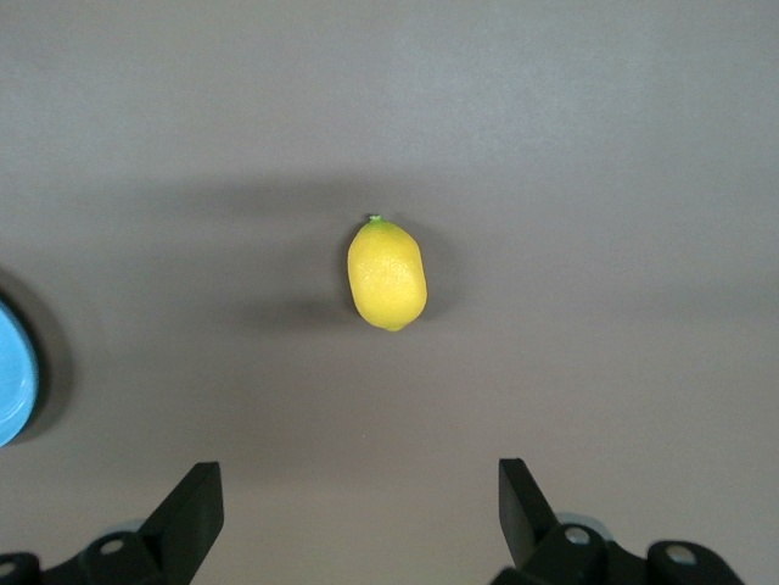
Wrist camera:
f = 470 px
Test: the lemon width greater than 4 inches? (Y/N)
N
What is the longest measurement of the lemon? I need it in inches. Leave out the unit.
3.7
The lemon and the blue plate: which of them is farther from the lens?
blue plate
